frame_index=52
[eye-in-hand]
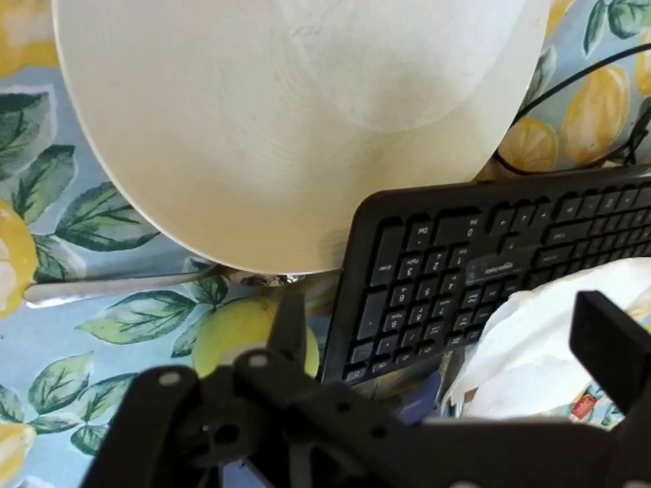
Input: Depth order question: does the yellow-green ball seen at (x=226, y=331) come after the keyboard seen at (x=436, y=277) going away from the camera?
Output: No
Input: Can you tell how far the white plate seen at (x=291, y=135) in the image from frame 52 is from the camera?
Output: 23.6 cm
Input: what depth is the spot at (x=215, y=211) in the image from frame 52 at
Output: 22.7 cm
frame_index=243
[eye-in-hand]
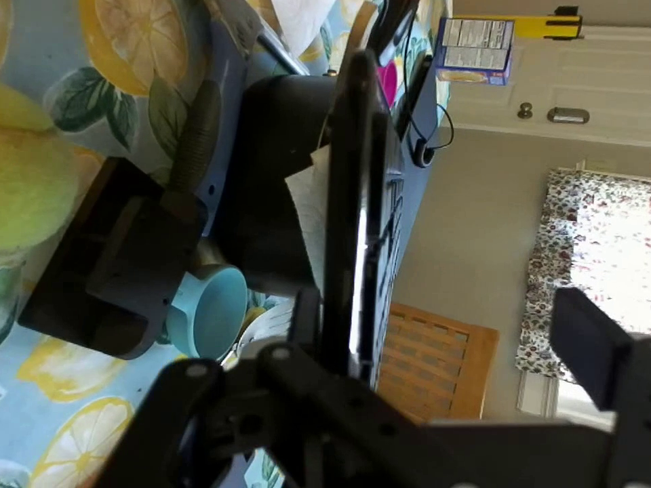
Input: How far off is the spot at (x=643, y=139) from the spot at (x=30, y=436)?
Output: 247.9 cm
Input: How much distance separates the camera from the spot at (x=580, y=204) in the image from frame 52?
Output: 32.6 cm
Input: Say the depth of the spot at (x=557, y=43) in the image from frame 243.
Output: 265.8 cm
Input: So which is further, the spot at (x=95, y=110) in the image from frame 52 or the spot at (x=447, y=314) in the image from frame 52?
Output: The spot at (x=447, y=314) in the image from frame 52
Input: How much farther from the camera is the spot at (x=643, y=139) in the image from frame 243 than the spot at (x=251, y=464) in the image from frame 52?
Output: 200.3 cm
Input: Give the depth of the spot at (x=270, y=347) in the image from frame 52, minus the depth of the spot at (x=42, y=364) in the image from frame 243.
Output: -13.3 cm
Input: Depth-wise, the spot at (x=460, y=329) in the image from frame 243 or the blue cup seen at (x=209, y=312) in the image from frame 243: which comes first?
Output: The blue cup seen at (x=209, y=312) in the image from frame 243
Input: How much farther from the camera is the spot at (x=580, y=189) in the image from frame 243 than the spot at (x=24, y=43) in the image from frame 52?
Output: 178.9 cm
